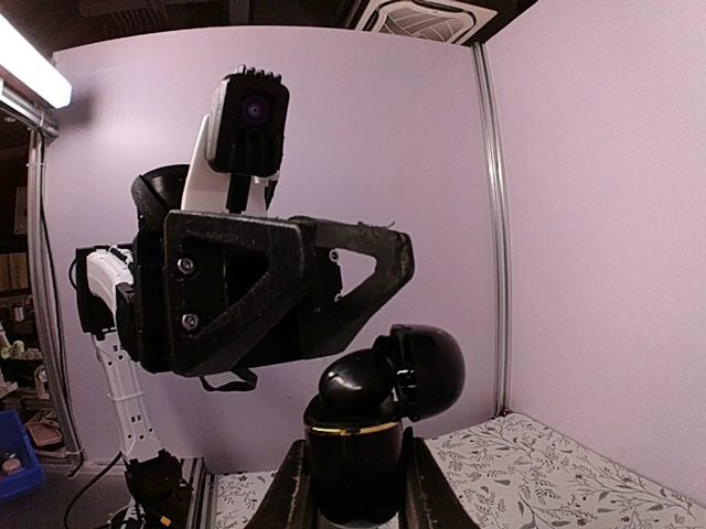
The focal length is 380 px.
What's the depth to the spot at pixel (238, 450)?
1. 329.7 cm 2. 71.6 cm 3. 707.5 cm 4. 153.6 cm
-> 2.
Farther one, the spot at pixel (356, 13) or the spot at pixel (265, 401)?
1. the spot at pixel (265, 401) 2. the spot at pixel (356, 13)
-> 2.
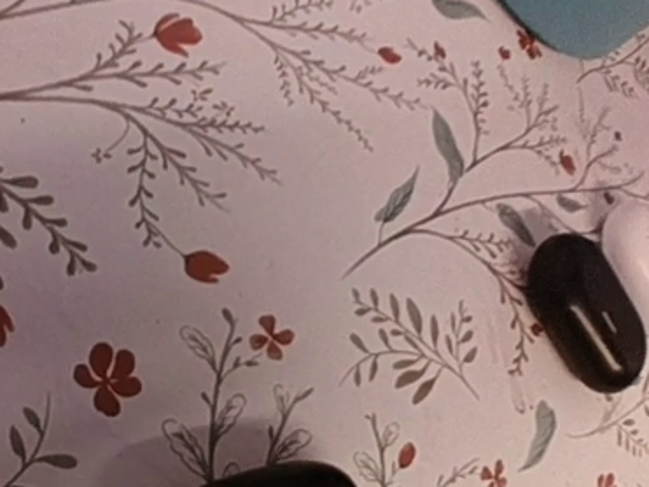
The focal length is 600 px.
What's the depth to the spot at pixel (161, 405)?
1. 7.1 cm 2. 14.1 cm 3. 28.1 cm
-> 2.
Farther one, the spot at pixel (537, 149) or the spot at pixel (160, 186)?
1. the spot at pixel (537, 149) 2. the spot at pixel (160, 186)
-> 1.
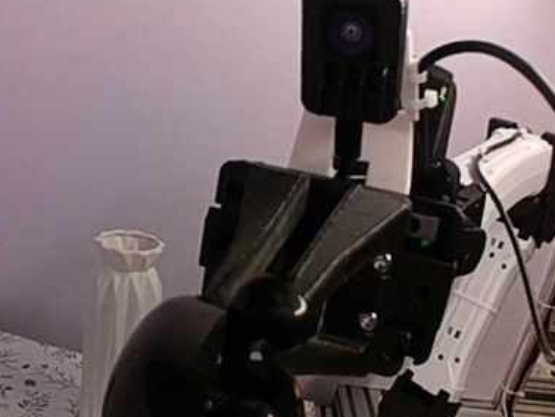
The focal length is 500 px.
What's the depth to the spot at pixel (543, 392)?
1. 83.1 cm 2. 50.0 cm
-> 1.
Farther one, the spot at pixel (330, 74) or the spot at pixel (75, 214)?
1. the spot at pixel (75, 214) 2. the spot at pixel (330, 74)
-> 1.
